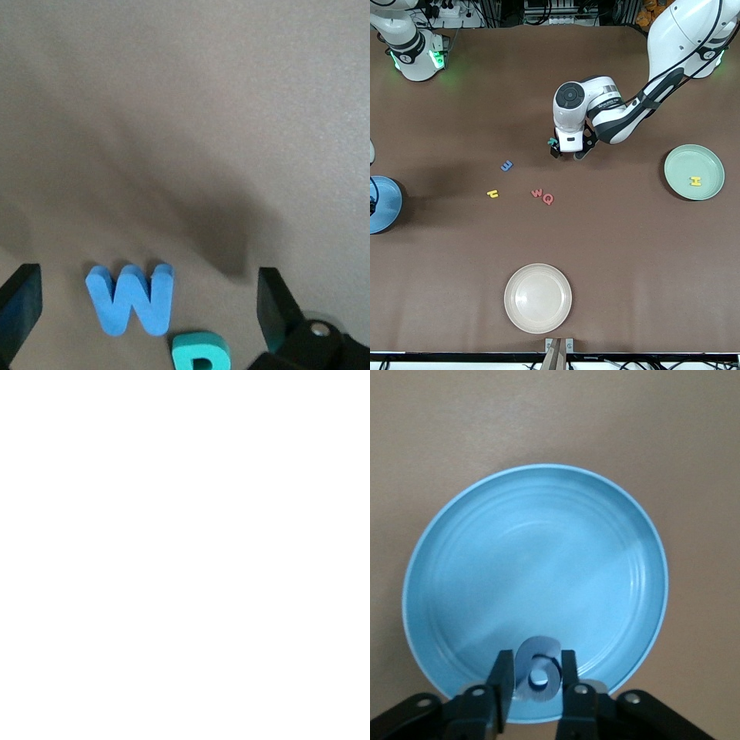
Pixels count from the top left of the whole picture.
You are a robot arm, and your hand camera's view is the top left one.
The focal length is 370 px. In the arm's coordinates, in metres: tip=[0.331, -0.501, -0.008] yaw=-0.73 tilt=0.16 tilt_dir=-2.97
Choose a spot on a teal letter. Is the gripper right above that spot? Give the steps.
Teal letter: at (201, 354)
Spot straight below the gripper: (150, 285)
Gap right in the image ≈ 0.023 m
Gap up in the image ≈ -0.027 m
Image right, in the arm's axes = (cos(yaw), sin(yaw)) = (cos(-0.73), sin(-0.73)) = (0.745, -0.667)
Image up, in the arm's axes = (-sin(yaw), cos(yaw)) = (0.667, 0.745)
Move = gap right · image right + gap up · image up = 0.023 · (0.745, -0.667) + (-0.027) · (0.667, 0.745) = (-0.001, -0.035) m
Target = tip + move = (0.331, -0.501) + (-0.001, -0.035) = (0.330, -0.536) m
Length of the move = √((-0.001)² + (-0.035)²) = 0.035 m
Lined up (within 0.02 m)? 0.035 ≥ 0.02, so no
